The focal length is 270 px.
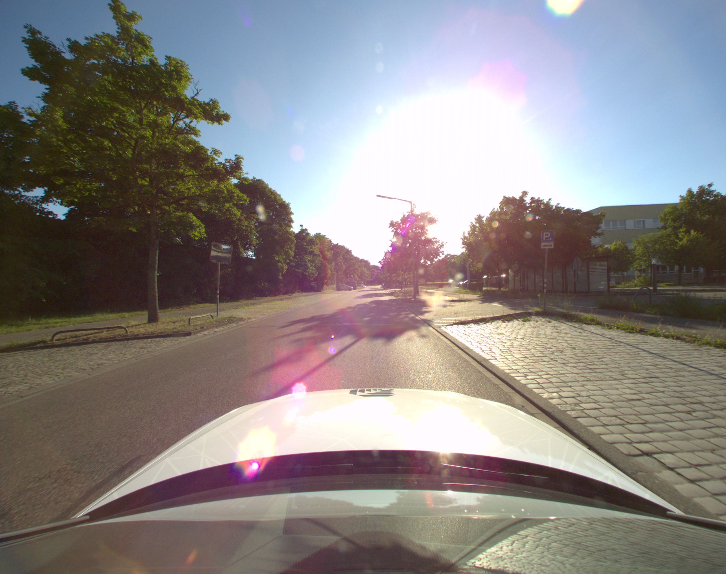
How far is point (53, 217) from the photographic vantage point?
14.3 m

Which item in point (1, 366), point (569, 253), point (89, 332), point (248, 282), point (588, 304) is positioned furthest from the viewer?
point (248, 282)

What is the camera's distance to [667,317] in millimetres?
8215

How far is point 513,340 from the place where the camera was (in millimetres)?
6747

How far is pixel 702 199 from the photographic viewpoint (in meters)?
38.2

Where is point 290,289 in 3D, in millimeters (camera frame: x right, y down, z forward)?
(-12311, 604, 42840)

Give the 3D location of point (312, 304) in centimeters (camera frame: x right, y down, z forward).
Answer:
(-460, 153, 2248)

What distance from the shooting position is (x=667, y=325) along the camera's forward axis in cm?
701

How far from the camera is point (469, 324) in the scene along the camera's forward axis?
9236mm

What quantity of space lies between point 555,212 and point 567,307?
39.9 ft

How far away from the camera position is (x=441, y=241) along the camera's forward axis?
3320 cm

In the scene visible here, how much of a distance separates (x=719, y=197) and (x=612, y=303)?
168 feet

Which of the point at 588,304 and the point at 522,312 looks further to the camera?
the point at 588,304

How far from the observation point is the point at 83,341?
7774mm

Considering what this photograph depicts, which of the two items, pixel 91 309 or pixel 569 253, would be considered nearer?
pixel 91 309

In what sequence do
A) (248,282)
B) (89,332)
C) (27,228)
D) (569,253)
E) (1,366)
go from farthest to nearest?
(248,282), (569,253), (27,228), (89,332), (1,366)

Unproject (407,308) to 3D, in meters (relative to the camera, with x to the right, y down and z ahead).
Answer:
(2.35, 1.38, 16.17)

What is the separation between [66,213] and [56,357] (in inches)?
527

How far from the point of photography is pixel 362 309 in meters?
15.6

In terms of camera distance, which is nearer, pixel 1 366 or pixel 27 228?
pixel 1 366

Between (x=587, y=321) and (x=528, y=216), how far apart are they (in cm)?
1984

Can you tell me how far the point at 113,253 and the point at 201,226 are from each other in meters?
9.36

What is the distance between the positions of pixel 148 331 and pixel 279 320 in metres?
4.85
